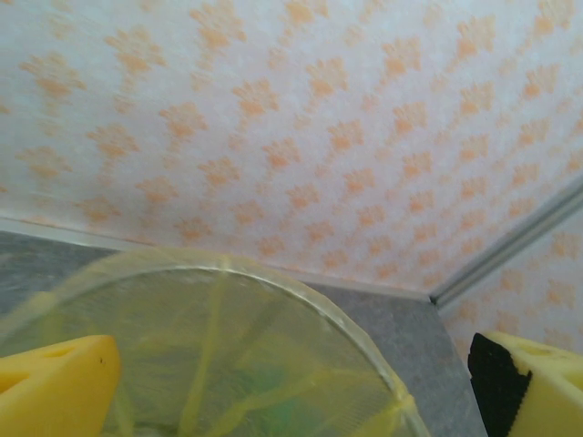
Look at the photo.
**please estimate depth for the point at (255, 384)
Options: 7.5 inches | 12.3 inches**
12.3 inches

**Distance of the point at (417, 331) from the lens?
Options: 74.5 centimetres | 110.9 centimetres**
74.5 centimetres

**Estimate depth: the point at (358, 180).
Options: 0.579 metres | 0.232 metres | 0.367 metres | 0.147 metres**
0.579 metres

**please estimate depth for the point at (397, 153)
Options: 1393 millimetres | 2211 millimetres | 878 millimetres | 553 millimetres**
553 millimetres

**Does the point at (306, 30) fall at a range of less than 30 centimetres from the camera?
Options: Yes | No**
No

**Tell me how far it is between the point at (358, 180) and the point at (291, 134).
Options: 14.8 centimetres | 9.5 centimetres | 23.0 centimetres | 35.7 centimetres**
14.8 centimetres

